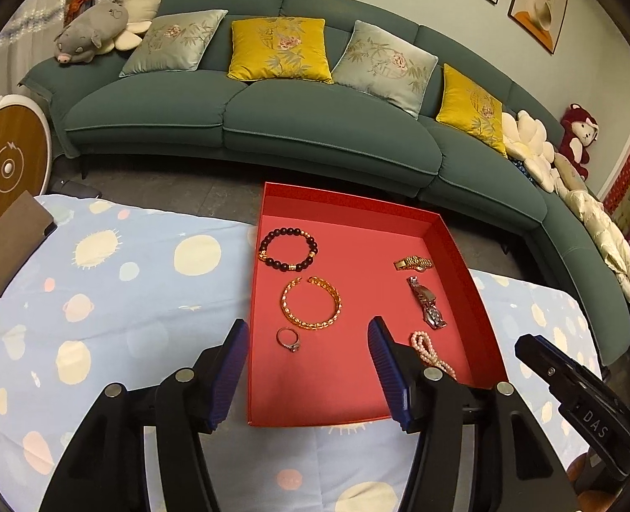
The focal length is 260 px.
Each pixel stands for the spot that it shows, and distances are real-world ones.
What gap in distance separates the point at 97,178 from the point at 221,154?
0.677m

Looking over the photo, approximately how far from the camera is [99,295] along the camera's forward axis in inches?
7.41

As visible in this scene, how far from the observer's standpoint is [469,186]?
2.515ft

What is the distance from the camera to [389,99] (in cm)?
90.9

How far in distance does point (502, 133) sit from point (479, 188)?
0.555 metres

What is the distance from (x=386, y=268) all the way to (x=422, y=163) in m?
0.594

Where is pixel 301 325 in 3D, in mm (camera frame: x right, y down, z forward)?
(-12, 62, 226)

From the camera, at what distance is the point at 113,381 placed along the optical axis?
147 millimetres

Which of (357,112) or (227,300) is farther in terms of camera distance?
(357,112)

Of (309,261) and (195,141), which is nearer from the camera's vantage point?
(309,261)

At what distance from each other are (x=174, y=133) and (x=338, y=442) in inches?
32.79

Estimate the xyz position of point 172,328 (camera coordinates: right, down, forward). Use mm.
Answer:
(-124, 63, 196)

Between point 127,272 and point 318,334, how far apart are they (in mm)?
204

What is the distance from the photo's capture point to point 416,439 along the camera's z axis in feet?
0.576

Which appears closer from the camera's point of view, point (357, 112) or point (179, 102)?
point (179, 102)

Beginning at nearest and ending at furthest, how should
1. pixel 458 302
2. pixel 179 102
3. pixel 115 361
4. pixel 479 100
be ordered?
pixel 115 361, pixel 458 302, pixel 179 102, pixel 479 100

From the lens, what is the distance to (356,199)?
303 mm

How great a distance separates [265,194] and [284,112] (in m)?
0.505

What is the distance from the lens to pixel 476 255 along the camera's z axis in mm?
1032

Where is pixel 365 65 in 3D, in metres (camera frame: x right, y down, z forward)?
(0.212, -0.795, 0.851)

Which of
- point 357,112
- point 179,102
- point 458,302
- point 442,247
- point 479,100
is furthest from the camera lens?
point 479,100

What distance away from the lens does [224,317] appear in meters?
0.217

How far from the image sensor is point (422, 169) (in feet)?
2.461
